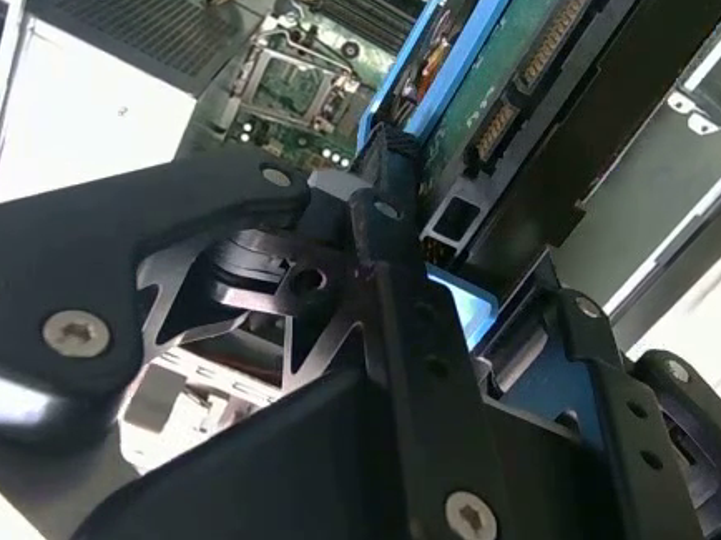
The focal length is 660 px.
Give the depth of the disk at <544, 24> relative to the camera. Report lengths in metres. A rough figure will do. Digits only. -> 0.11
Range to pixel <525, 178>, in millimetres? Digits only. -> 121
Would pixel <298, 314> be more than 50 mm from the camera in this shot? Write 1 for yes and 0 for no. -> 1
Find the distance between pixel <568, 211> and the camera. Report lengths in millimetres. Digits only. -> 124
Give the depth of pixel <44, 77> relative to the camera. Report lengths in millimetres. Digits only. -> 308
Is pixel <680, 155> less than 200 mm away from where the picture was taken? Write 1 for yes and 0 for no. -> 0
